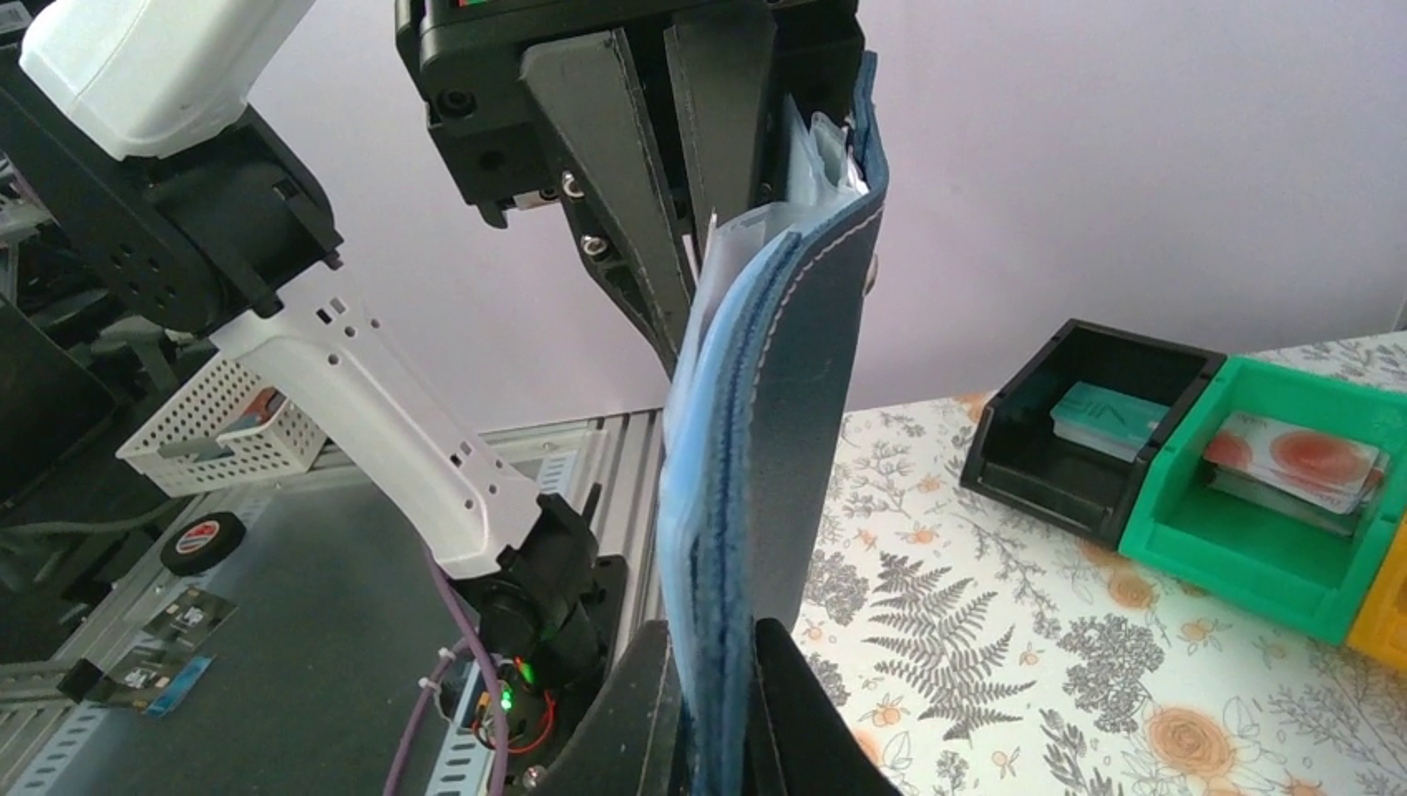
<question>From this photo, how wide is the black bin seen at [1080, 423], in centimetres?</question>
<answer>Roughly 12.3 cm</answer>
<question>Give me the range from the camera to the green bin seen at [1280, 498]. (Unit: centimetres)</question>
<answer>Roughly 49.2 cm</answer>
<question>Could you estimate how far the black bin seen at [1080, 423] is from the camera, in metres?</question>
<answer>Roughly 0.596 m</answer>
